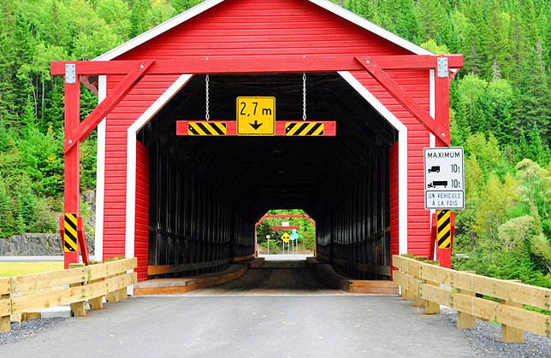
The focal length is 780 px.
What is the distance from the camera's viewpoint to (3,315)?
8.89 metres

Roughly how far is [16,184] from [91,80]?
173 feet

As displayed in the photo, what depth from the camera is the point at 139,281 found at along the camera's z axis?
56.6 feet

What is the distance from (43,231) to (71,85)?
5010cm

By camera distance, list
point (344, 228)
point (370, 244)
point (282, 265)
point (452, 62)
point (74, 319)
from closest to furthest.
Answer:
point (74, 319)
point (452, 62)
point (370, 244)
point (344, 228)
point (282, 265)

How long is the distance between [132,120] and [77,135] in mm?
3192

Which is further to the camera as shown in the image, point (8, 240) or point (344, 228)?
point (8, 240)

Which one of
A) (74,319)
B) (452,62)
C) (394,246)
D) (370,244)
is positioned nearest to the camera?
(74,319)

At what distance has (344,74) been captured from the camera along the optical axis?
15995 mm

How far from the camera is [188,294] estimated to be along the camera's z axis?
633 inches

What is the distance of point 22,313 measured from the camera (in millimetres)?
10501

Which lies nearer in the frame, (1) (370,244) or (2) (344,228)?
(1) (370,244)

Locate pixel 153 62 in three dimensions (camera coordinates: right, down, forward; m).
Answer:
(-2.14, -2.04, 13.58)

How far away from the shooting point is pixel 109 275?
40.4ft

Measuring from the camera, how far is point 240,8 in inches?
650

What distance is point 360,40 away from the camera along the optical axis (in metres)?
16.4

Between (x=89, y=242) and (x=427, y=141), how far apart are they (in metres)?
44.3

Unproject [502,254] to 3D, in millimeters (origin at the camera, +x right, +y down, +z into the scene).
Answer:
(15244, 5052, 52378)

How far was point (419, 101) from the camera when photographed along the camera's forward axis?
16.3 meters

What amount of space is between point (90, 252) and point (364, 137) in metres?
39.9

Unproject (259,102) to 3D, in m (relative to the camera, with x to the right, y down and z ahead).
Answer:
(-0.31, -1.50, 15.08)

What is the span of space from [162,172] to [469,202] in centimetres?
6039
